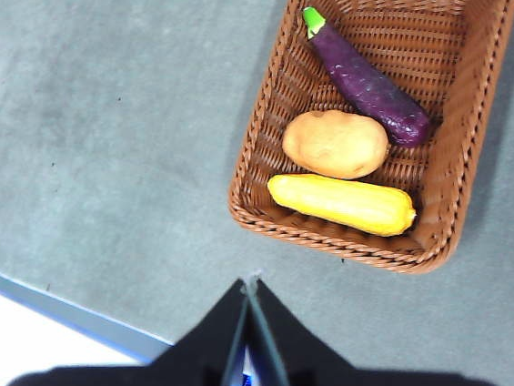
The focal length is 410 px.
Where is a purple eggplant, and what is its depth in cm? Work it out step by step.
Location: (365, 82)
Opposite edges: (307, 32), (424, 140)
Size in pixels = sqrt((424 - 307)^2 + (140 - 32)^2) = 159 px
Actual size ≈ 15.1 cm
Distance from the camera = focal length * actual size / size in pixels = 410 * 15.1 / 159 = 38.9 cm
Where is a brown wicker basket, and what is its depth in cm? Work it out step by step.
Location: (476, 109)
Opposite edges: (262, 82), (482, 137)
Size in pixels = sqrt((482 - 262)^2 + (137 - 82)^2) = 227 px
Actual size ≈ 19.3 cm
Distance from the camera = focal length * actual size / size in pixels = 410 * 19.3 / 227 = 34.9 cm
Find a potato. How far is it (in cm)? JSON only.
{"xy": [337, 144], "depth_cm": 34.4}
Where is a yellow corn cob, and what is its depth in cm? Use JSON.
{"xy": [342, 202], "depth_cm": 35.2}
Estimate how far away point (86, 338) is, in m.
0.459
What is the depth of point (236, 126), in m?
0.457
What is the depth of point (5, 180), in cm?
55.3
